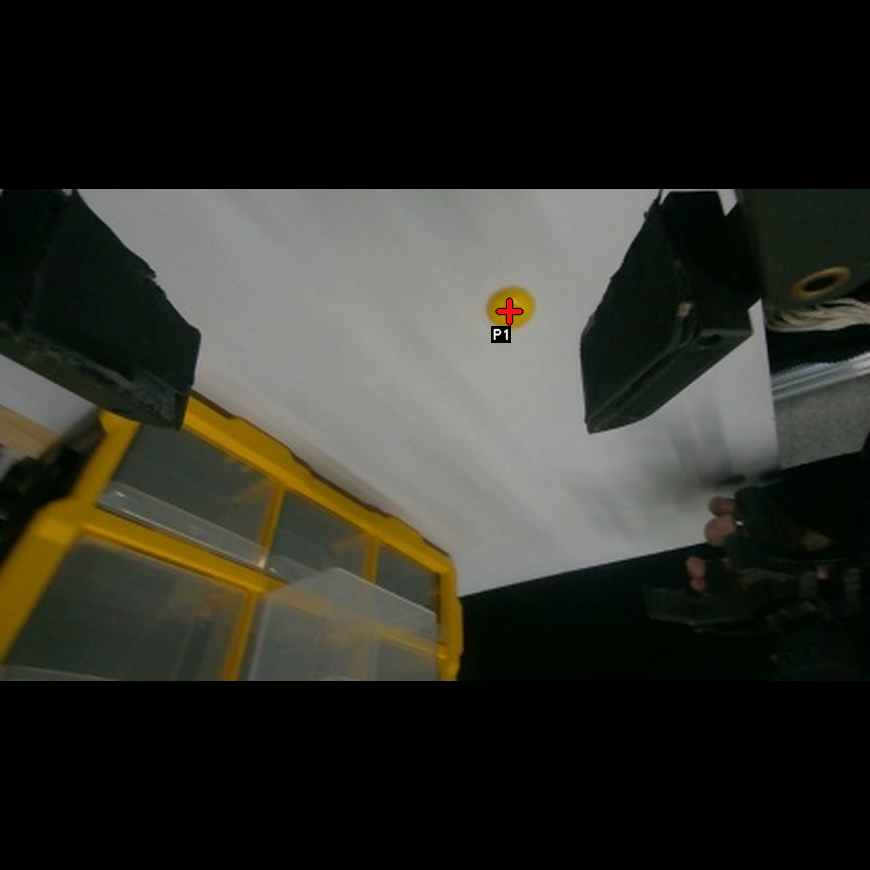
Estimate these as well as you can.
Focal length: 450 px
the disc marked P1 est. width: 2.9 centimetres
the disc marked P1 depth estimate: 27.4 centimetres
